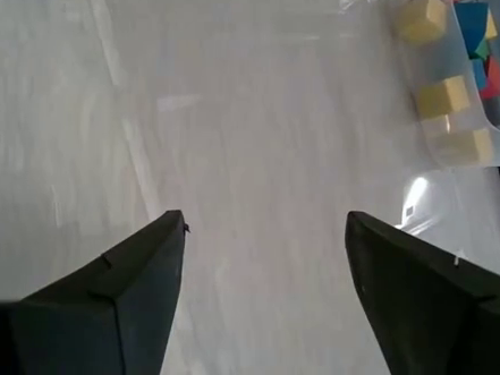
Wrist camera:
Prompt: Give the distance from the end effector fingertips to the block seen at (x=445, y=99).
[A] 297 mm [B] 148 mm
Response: A

